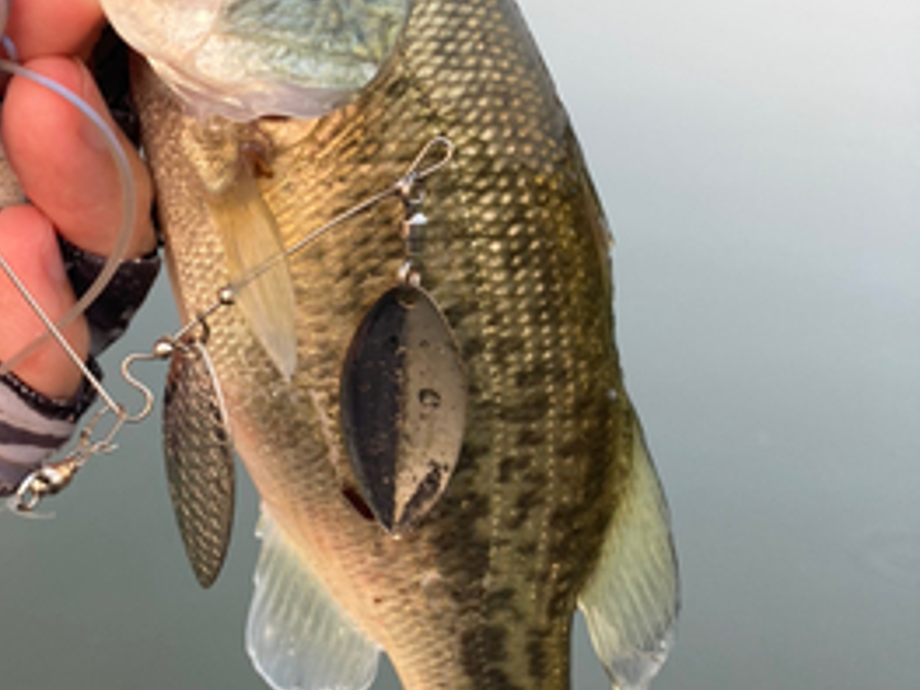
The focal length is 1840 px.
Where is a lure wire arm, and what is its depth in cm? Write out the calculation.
Position in the image: (197, 327)
Opposite edges: (12, 499), (453, 145)
Apparent size = √((453 - 12)² + (499 - 145)²) = 566 px
Real size ≈ 9.5 cm
Distance from the camera = focal length × real size / apparent size = 1840 × 9.5 / 566 = 30.9 cm
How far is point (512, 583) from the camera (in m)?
0.328
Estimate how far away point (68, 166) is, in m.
0.299
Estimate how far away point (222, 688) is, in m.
0.449
